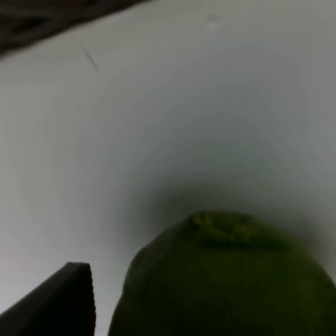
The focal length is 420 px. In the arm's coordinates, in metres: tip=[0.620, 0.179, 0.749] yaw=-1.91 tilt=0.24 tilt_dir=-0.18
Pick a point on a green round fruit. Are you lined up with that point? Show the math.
Green round fruit: at (227, 281)
Spot straight below the gripper: (224, 274)
Error right in the image ≈ 0.000 m
Error up in the image ≈ 0.008 m
Image right, in the arm's axes = (cos(yaw), sin(yaw)) = (cos(-1.91), sin(-1.91)) = (-0.333, -0.943)
Image up, in the arm's axes = (-sin(yaw), cos(yaw)) = (0.943, -0.333)
Move = error right × image right + error up × image up = 0.000 × (-0.333, -0.943) + 0.008 × (0.943, -0.333) = (0.008, -0.003) m
Target = tip + move = (0.620, 0.179) + (0.008, -0.003) = (0.628, 0.176) m
Distance to move = √(0.008² + (-0.003)²) = 0.009 m
Lined up (within 0.02 m)? 0.009 < 0.02, so yes
